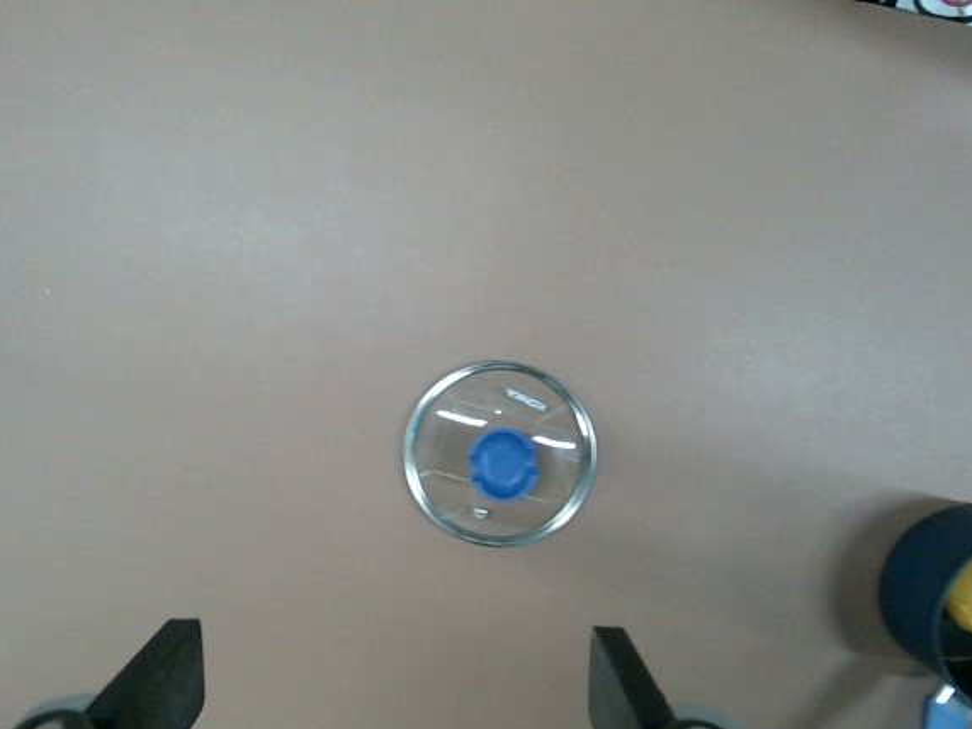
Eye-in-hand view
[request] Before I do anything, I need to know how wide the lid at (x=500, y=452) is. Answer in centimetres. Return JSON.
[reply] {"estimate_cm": 17.3}
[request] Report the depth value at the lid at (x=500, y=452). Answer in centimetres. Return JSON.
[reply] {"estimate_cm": 55.1}
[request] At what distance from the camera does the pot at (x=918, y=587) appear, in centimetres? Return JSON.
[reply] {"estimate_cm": 55.4}
